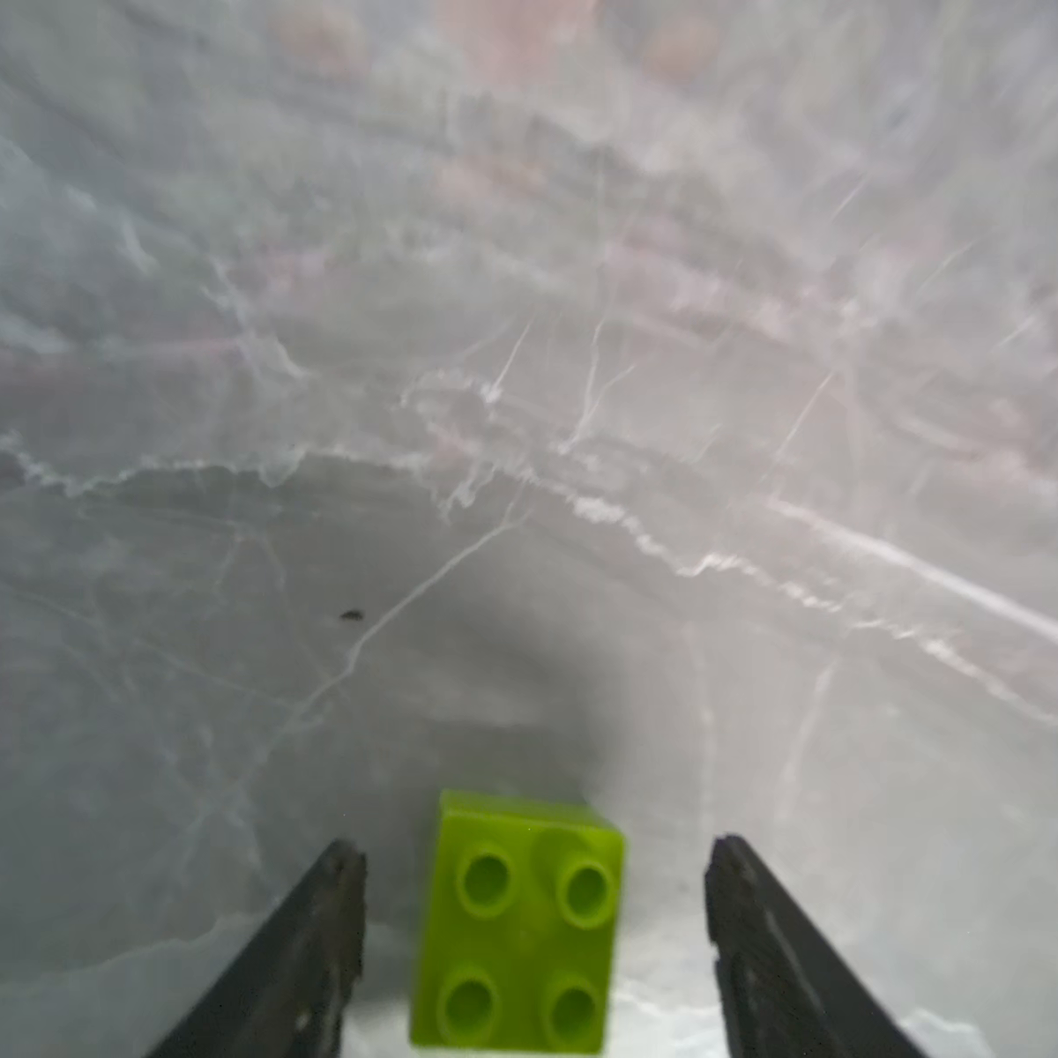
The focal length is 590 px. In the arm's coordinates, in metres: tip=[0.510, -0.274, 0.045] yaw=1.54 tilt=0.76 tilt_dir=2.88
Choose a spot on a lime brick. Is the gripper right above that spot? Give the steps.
Lime brick: pixel (526, 875)
Spot straight below the gripper: (548, 867)
Gap right in the image ≈ -0.005 m
Gap up in the image ≈ 0.000 m
Image right, in the arm's axes = (cos(yaw), sin(yaw)) = (cos(1.54), sin(1.54)) = (0.031, 1.000)
Image up, in the arm's axes = (-sin(yaw), cos(yaw)) = (-1.000, 0.031)
Move = gap right × image right + gap up × image up = -0.005 × (0.031, 1.000) + 0.000 × (-1.000, 0.031) = (0.000, -0.005) m
Goal = tip + move = (0.510, -0.274) + (0.000, -0.005) = (0.510, -0.279) m
Distance to move = √(0.000² + (-0.005)²) = 0.005 m
Lined up (within 0.02 m)? 0.005 < 0.02, so yes
